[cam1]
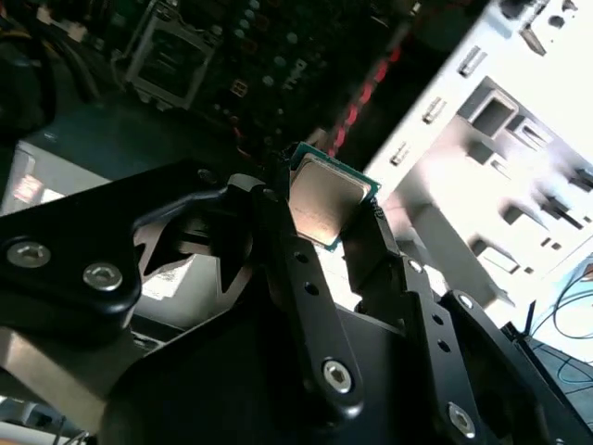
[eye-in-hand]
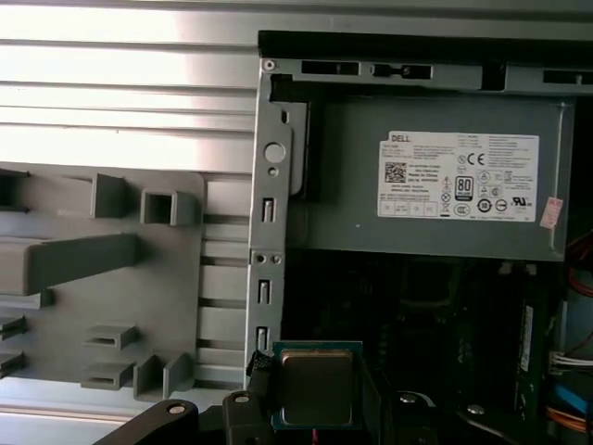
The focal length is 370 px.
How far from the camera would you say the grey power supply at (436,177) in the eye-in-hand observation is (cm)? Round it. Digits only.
18
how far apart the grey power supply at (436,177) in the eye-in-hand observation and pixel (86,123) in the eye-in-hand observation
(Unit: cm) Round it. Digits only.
33
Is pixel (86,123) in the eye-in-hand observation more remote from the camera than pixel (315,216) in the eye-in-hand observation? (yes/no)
Yes
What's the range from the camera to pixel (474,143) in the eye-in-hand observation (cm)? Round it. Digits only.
18
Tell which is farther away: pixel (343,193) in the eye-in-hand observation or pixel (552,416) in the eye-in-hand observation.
pixel (552,416) in the eye-in-hand observation
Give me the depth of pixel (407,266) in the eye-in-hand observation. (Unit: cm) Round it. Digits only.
31
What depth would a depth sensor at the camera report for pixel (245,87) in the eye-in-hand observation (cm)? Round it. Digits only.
34
